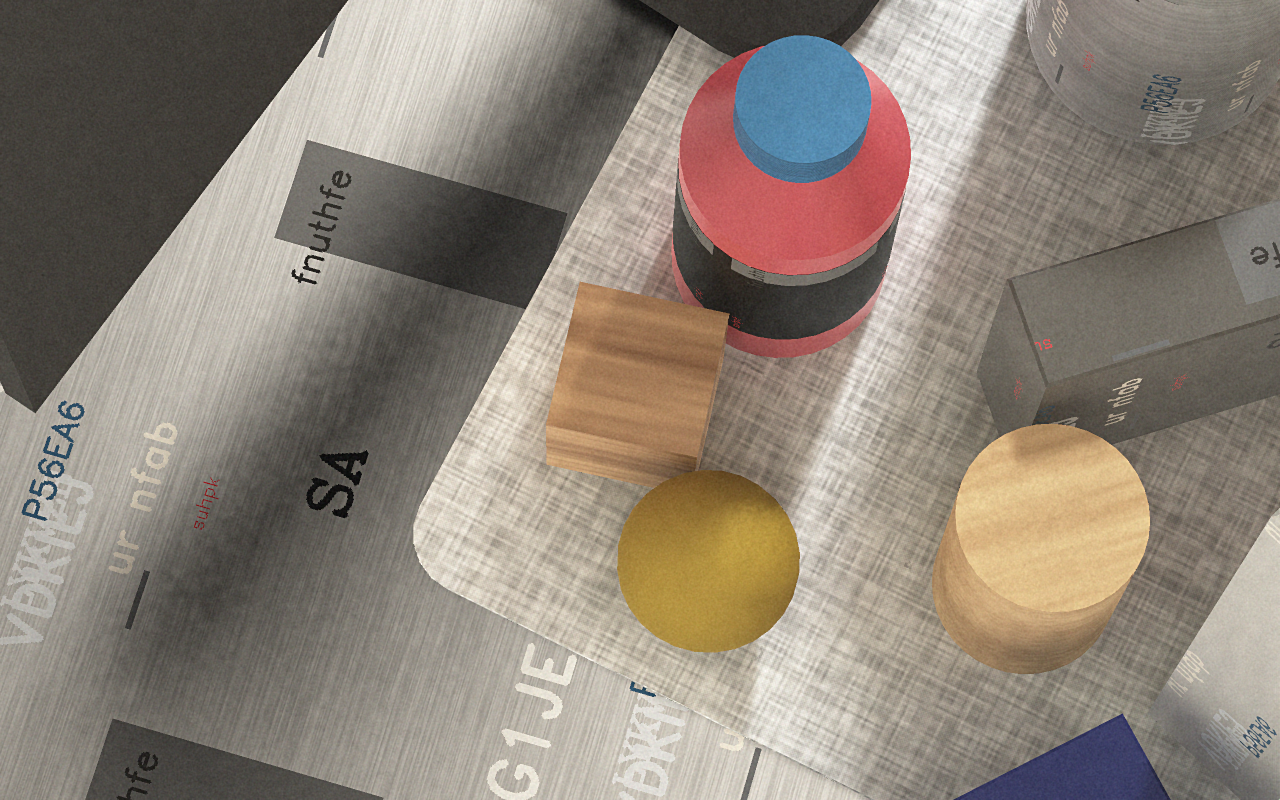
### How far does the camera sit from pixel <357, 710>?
97.8 centimeters.

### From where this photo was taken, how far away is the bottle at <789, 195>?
Its depth is about 92.0 centimeters.

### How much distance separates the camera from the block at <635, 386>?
Its depth is about 96.4 centimeters.

